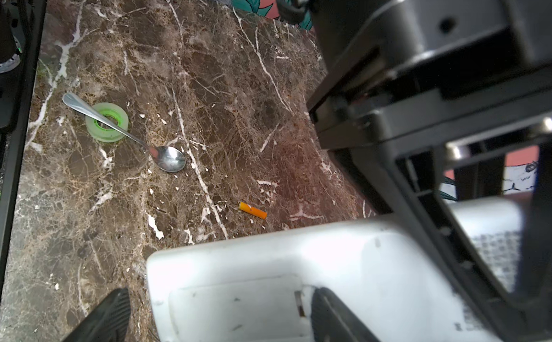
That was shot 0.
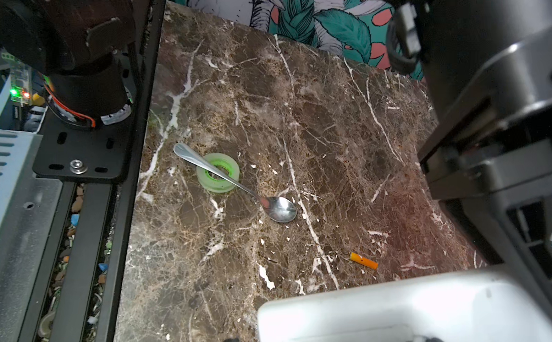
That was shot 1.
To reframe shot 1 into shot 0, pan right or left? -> right
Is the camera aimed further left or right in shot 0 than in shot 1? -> right
